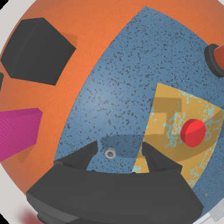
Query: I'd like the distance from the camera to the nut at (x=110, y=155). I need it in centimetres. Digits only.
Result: 19.0
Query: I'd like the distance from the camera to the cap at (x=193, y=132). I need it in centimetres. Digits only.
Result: 14.2
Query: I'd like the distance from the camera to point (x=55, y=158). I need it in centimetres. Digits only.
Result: 22.1
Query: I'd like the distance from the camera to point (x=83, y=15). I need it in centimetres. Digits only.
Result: 89.1
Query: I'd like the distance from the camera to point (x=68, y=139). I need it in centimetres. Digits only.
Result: 20.6
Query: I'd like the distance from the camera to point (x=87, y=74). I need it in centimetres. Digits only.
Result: 95.2
